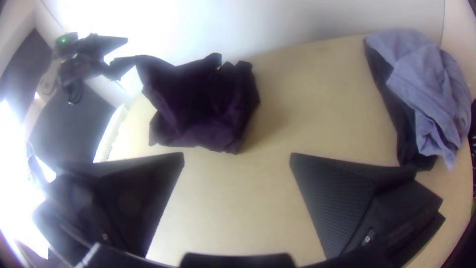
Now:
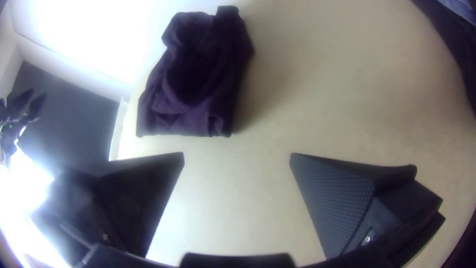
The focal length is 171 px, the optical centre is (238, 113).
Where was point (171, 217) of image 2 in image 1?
[171, 214]
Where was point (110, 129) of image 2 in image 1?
[99, 128]
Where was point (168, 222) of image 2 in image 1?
[167, 218]
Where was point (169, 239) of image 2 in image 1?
[165, 233]
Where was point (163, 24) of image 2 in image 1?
[182, 51]
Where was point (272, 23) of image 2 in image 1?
[276, 87]
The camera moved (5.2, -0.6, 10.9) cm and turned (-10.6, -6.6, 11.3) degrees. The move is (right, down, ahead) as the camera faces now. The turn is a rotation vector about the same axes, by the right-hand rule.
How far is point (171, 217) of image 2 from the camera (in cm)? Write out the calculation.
Same point in image 1: (171, 214)
Lens distortion: too large to triangulate
Depth by eye ≈ 25.1 cm
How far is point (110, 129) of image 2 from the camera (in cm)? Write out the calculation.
Same point in image 1: (99, 128)
Lens distortion: too large to triangulate
Depth by eye ≈ 118.5 cm
